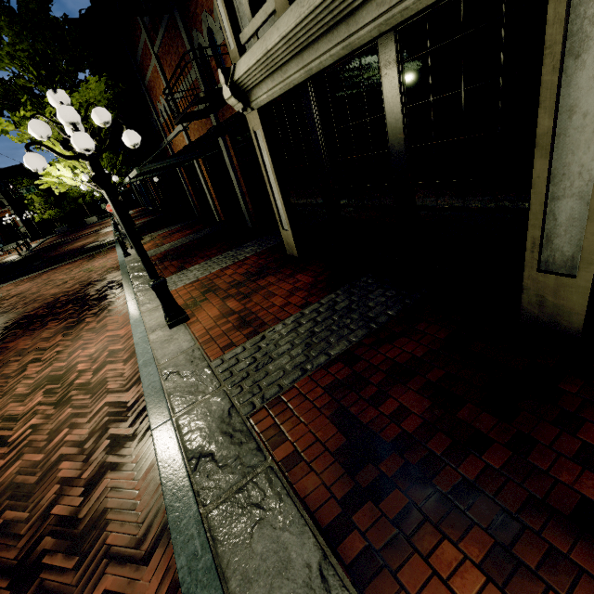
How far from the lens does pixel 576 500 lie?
5.93 feet

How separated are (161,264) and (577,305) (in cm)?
1014

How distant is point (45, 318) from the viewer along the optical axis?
27.5 feet

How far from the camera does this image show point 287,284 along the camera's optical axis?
5715mm

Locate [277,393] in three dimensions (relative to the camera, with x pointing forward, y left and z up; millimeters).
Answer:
(3234, 217, -1046)

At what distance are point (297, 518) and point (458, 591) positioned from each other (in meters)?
1.01

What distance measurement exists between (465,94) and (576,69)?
2.77 feet

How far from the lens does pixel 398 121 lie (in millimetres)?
3406

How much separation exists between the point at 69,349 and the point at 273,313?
453 centimetres

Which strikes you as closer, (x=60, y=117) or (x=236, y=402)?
(x=236, y=402)

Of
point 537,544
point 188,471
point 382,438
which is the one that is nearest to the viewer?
point 537,544

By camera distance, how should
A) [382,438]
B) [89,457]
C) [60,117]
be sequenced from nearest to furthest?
[382,438]
[89,457]
[60,117]

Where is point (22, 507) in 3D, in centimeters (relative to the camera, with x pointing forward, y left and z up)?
(300, 277, -212)

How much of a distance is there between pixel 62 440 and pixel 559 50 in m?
6.16

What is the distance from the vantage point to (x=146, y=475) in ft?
9.61

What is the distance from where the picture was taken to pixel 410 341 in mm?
3424

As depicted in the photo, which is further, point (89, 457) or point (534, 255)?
point (89, 457)

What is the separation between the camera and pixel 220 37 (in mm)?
7398

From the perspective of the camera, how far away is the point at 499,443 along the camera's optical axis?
7.26ft

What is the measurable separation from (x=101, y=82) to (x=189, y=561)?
15689 mm

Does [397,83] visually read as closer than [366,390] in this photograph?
No

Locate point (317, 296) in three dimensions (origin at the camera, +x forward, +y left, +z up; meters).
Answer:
(4.96, -0.35, 0.01)

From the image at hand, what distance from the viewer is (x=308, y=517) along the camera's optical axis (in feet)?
6.86
